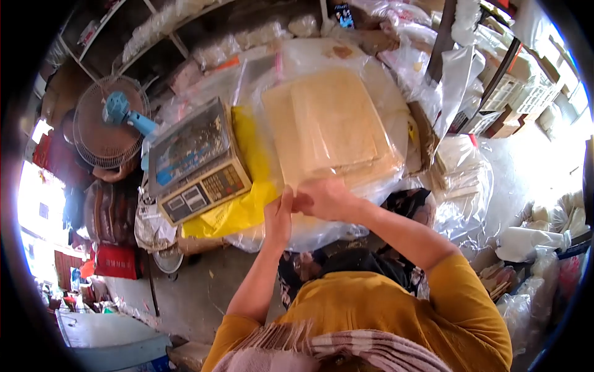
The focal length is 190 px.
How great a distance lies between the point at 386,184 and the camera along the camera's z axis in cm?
48.4

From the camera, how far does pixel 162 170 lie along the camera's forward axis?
1.546 feet

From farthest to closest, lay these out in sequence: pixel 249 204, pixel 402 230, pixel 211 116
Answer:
pixel 211 116 → pixel 249 204 → pixel 402 230

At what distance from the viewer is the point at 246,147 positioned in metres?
0.549

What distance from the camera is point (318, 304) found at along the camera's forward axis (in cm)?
28.3

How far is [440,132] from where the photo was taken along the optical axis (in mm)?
398

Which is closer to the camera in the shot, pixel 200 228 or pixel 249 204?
pixel 249 204

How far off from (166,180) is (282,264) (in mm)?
435

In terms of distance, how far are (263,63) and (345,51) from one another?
1.125 ft

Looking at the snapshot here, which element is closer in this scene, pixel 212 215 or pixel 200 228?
pixel 212 215

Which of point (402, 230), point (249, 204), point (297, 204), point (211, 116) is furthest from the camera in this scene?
point (211, 116)

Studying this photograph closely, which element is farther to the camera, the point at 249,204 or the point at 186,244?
the point at 186,244

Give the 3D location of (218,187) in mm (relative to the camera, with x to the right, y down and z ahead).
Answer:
(-248, 13, 482)

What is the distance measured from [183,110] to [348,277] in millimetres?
807

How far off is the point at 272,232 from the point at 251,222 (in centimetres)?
17.3

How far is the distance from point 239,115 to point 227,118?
0.078 m

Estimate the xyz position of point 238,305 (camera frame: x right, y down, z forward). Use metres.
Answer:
(-0.135, 0.235, 0.292)

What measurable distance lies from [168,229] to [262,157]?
1.539 ft

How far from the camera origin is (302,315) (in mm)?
245

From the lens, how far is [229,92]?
624 mm

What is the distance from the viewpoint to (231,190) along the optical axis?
490mm

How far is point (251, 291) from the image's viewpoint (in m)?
0.308

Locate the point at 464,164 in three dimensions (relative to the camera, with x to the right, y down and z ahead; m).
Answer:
(0.696, -0.079, 0.635)
